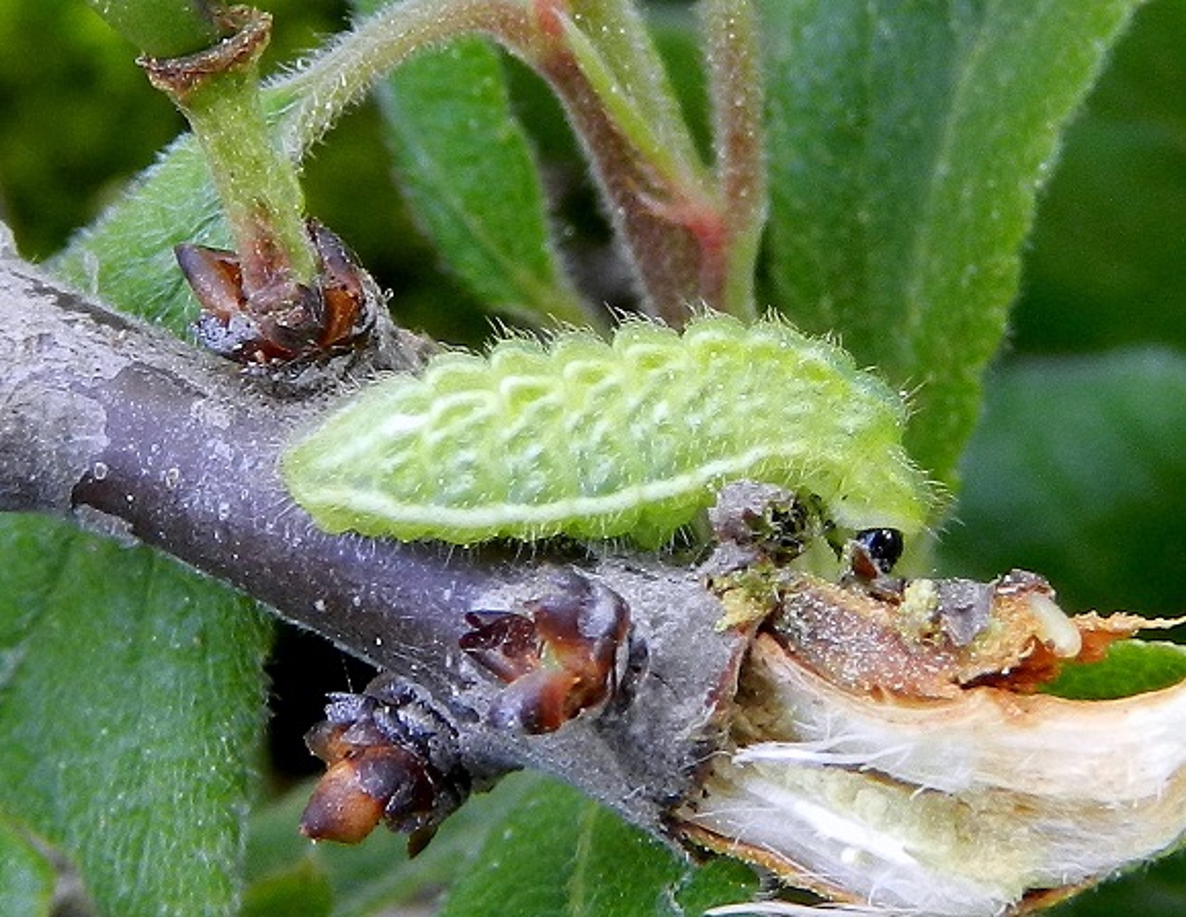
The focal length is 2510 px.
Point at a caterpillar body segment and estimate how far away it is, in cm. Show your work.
Pixel: (607, 439)
Edge pixels: (281, 463), (902, 420)
Span in the image = sqrt((902 - 281)**2 + (463 - 420)**2) = 622 px
True span ~ 1.3 cm
Distance from the camera = focal length * true span / span in the image = 2510 * 1.3 / 622 = 5.2 cm
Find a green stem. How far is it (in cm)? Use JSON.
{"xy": [242, 150], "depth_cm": 4.9}
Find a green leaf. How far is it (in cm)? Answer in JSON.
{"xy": [476, 181], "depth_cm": 7.0}
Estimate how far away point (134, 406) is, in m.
0.051
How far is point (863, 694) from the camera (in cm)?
4.5
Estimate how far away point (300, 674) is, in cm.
8.2
